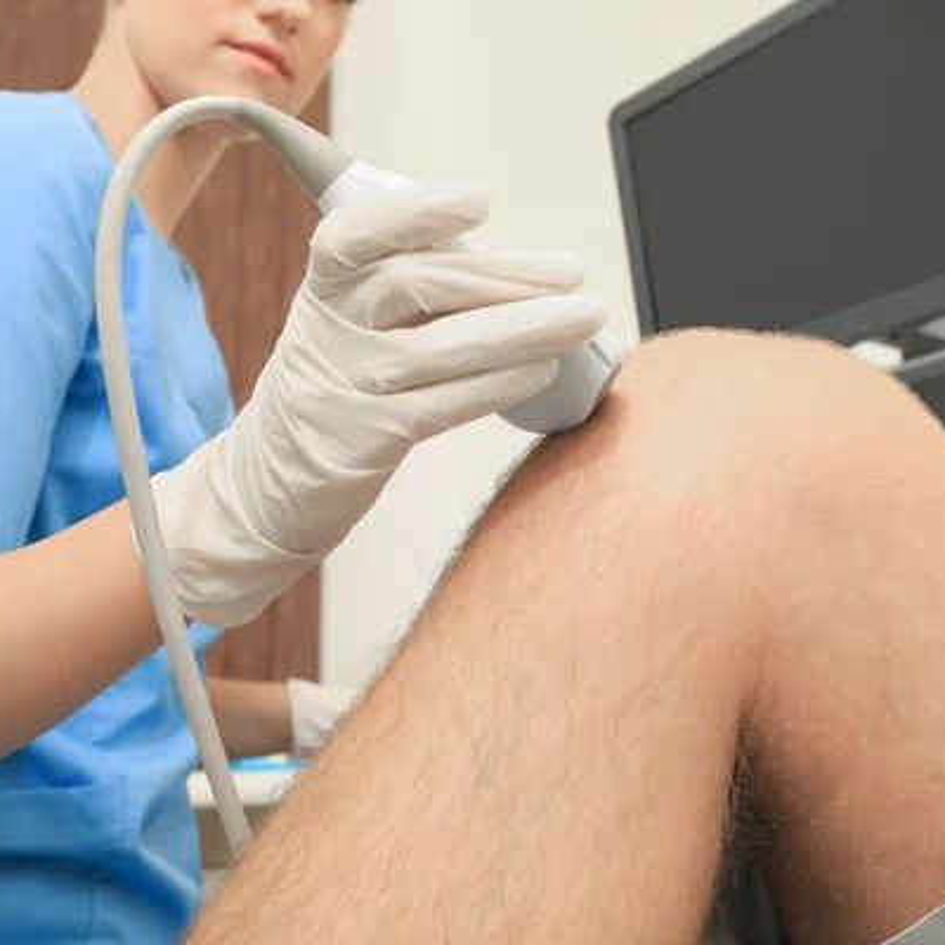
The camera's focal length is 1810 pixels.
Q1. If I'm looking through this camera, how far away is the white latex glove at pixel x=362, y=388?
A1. 662 millimetres

